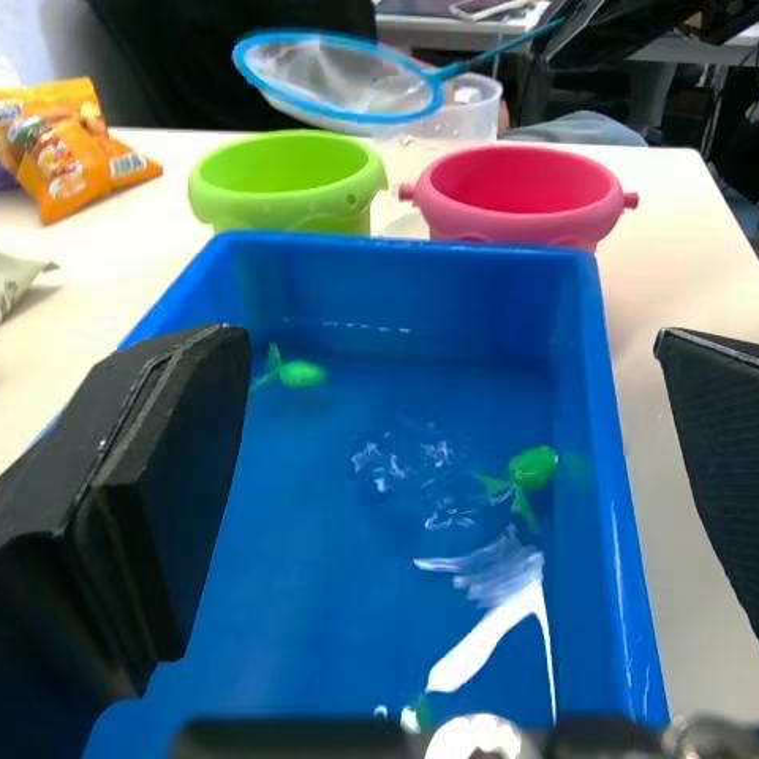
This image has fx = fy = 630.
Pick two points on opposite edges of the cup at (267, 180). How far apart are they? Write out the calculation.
Actual span ≈ 11.1 cm
Opposite edges: (190, 179), (386, 183)
Span in the image = sqrt((386 - 190)^2 + (183 - 179)^2) = 196 px
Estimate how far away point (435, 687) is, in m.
0.203
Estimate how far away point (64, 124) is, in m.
0.547
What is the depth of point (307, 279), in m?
0.330
